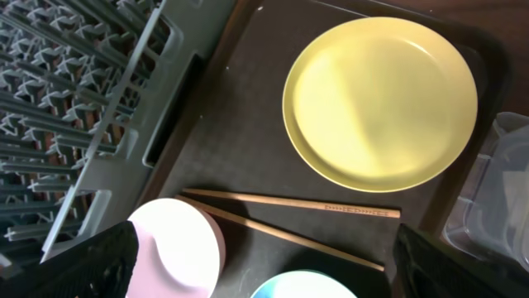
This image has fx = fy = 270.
the wooden chopstick at x=339, y=252 depth:
27.5 cm
gripper move toward the round yellow plate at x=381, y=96:
Right by 12.8 cm, up by 0.1 cm and forward by 21.7 cm
the wooden chopstick at x=339, y=252 left/right of gripper:
Right
